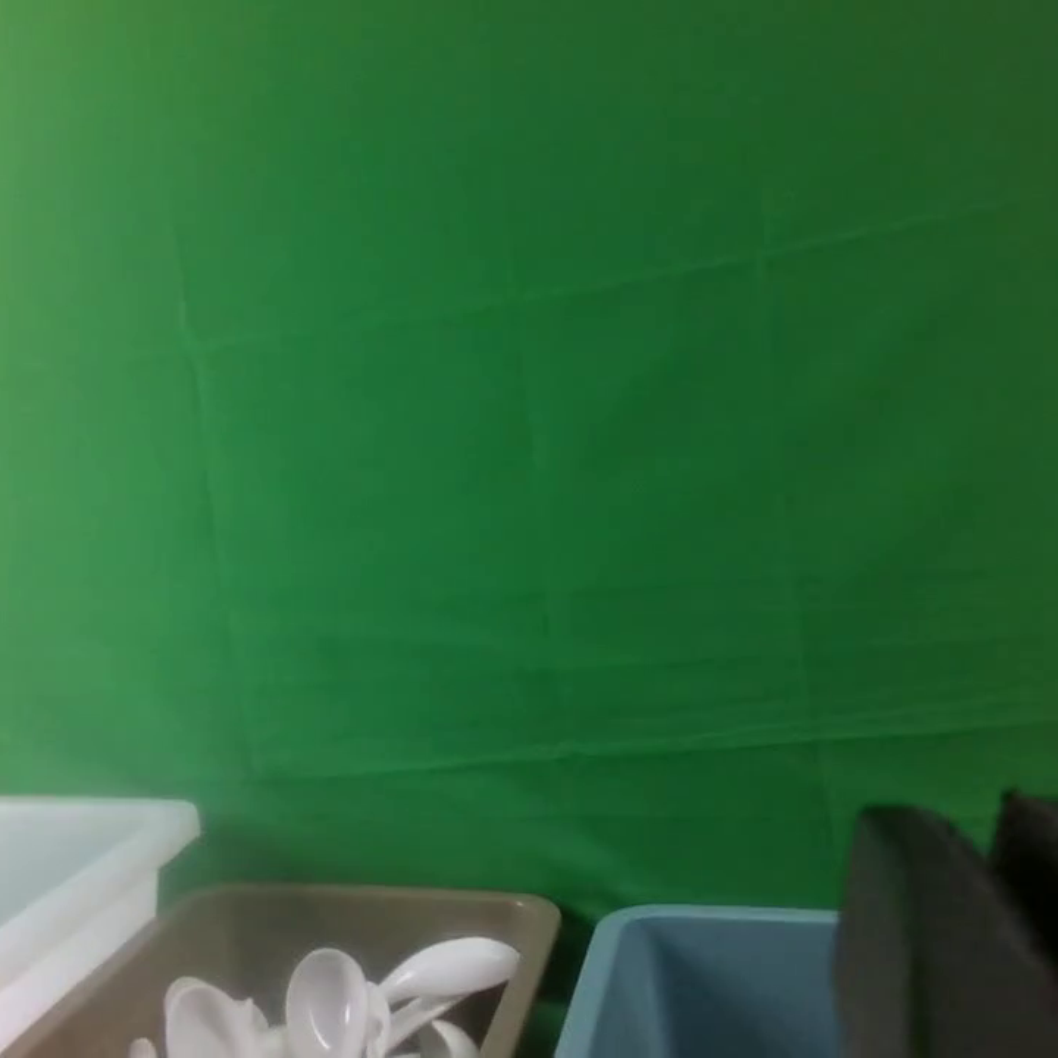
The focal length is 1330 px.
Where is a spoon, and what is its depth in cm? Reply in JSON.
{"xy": [328, 989], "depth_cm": 66.6}
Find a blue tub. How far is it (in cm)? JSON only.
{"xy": [707, 986], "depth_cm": 71.5}
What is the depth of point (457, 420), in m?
0.73
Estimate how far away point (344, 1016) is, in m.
0.66
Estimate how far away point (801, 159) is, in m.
0.67
